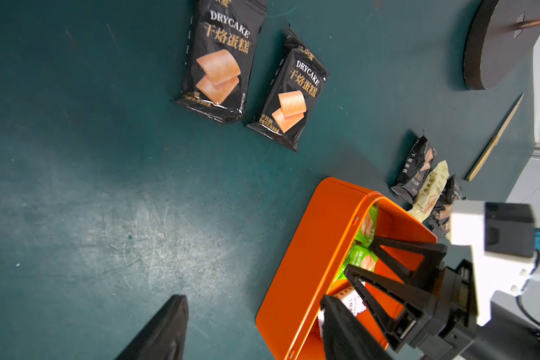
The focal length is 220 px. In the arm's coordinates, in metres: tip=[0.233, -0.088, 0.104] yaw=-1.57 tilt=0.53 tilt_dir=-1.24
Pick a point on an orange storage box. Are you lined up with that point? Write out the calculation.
Orange storage box: pixel (340, 203)
Where the gripper would land: (198, 222)
Error right in the picture ≈ 0.122 m
Error up in the picture ≈ 0.004 m
Picture right, in the arm's axes = (cos(yaw), sin(yaw)) = (cos(-1.57), sin(-1.57)) = (0.001, -1.000)
Picture up, in the arm's axes = (-sin(yaw), cos(yaw)) = (1.000, 0.001)
Move = error right × picture right + error up × picture up = 0.122 × (0.001, -1.000) + 0.004 × (1.000, 0.001) = (0.004, -0.122) m
Target = tip + move = (0.233, -0.088) + (0.004, -0.122) = (0.237, -0.210) m
Length of the move = √(0.004² + (-0.122)²) = 0.122 m
Lined up (within 0.02 m)? 0.122 ≥ 0.02, so no
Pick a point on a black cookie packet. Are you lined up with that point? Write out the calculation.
Black cookie packet: pixel (422, 154)
Where the gripper would land: (198, 222)
Error right in the picture ≈ 0.292 m
Error up in the picture ≈ 0.028 m
Picture right, in the arm's axes = (cos(yaw), sin(yaw)) = (cos(-1.57), sin(-1.57)) = (0.001, -1.000)
Picture up, in the arm's axes = (-sin(yaw), cos(yaw)) = (1.000, 0.001)
Move = error right × picture right + error up × picture up = 0.292 × (0.001, -1.000) + 0.028 × (1.000, 0.001) = (0.028, -0.292) m
Target = tip + move = (0.233, -0.088) + (0.028, -0.292) = (0.261, -0.380) m
Length of the move = √(0.028² + (-0.292)²) = 0.293 m
Lined up (within 0.02 m)? 0.293 ≥ 0.02, so no
